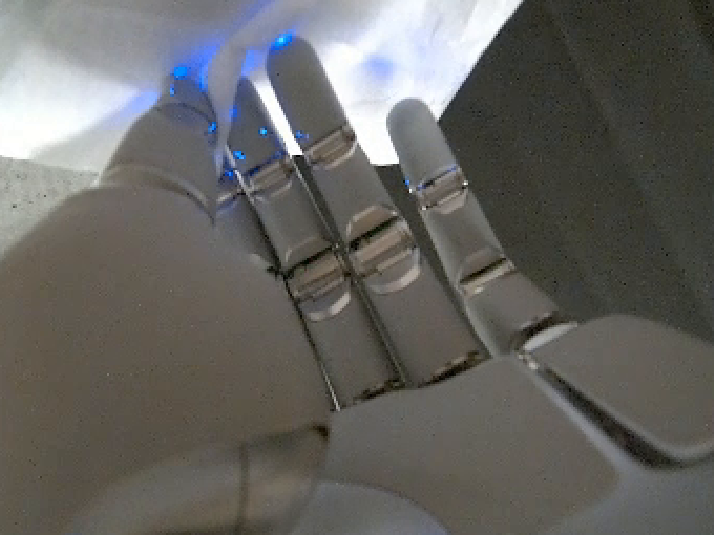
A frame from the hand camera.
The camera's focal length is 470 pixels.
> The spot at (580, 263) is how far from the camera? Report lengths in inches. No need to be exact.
It's 20 inches away.
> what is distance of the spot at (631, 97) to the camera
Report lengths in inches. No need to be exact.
Depth: 16 inches.
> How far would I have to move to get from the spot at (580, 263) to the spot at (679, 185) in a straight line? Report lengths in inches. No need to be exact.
Somewhere around 5 inches.
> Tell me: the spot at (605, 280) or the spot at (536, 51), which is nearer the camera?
The spot at (536, 51) is nearer the lens.
